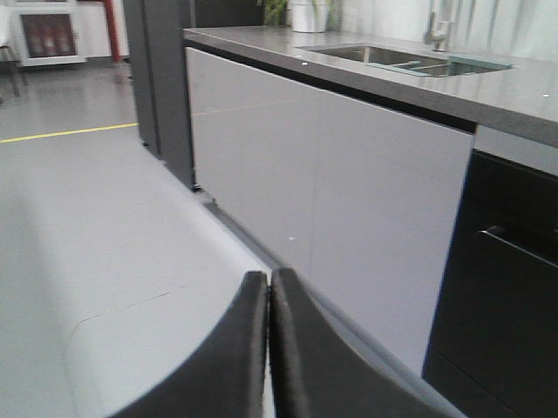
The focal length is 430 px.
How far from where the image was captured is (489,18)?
1.35 metres

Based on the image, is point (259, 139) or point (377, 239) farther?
point (259, 139)

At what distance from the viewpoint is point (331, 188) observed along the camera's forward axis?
1.20 metres

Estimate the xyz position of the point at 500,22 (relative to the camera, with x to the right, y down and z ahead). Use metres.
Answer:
(0.723, -0.518, 1.329)

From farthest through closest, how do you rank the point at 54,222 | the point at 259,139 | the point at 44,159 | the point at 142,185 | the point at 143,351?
the point at 44,159, the point at 142,185, the point at 54,222, the point at 259,139, the point at 143,351

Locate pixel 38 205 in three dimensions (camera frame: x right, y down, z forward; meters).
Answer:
(-1.053, 0.074, 2.008)

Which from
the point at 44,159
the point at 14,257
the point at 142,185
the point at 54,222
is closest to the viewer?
the point at 14,257

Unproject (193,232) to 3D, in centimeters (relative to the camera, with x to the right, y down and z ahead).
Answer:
(-30.8, 18.0, 183.0)

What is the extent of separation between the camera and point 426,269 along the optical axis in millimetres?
974

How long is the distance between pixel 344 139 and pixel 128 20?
1788 mm

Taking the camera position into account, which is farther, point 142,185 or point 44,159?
point 44,159

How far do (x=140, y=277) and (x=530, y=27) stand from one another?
148.5 centimetres

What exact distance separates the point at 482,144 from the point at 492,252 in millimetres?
202

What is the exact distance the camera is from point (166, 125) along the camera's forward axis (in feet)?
7.48

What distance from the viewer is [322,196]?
1.25 m

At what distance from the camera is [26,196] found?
2.09m

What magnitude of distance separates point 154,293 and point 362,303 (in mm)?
698

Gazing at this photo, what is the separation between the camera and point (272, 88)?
4.362 ft

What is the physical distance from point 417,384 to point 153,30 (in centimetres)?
188.1

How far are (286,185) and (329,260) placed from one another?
11.10 inches

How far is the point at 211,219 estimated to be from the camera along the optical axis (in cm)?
193.5

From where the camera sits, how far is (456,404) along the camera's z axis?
97.3 cm

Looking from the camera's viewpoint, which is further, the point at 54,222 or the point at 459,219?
the point at 54,222
